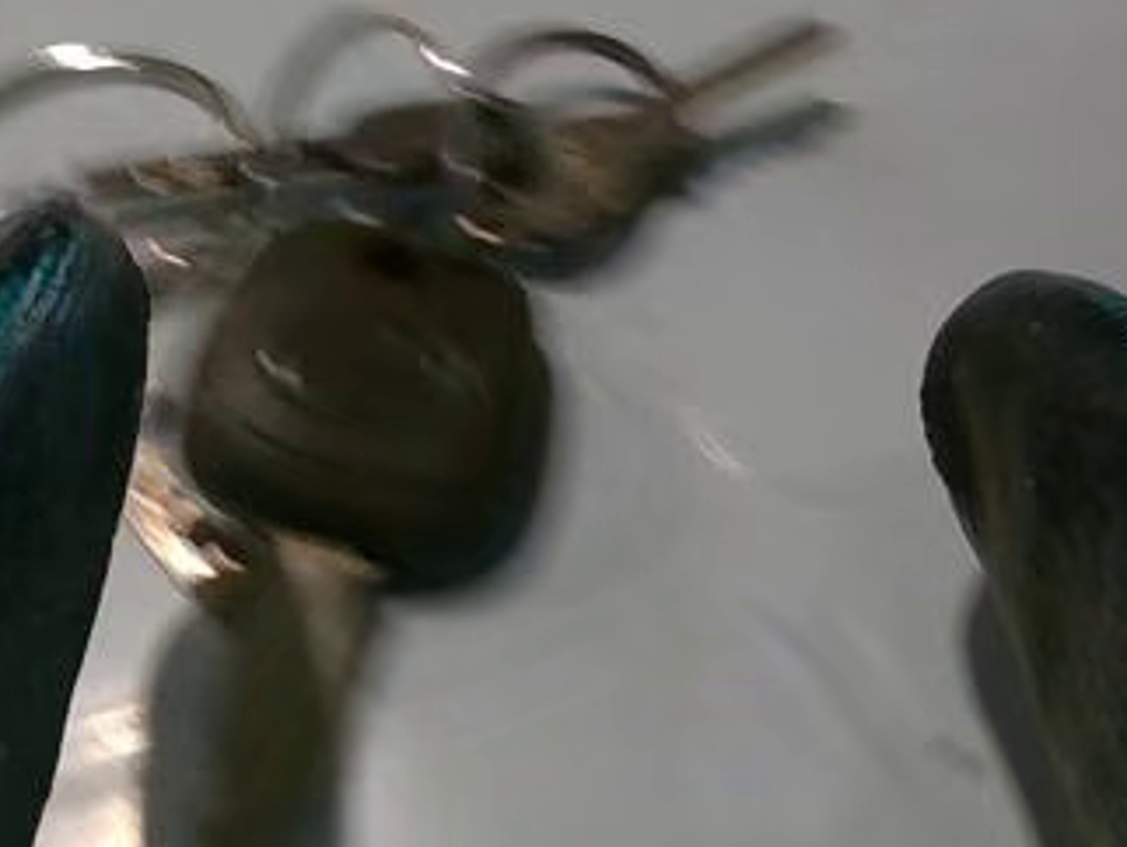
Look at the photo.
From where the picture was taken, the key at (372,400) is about 131 millimetres away.
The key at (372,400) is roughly 35 millimetres across.
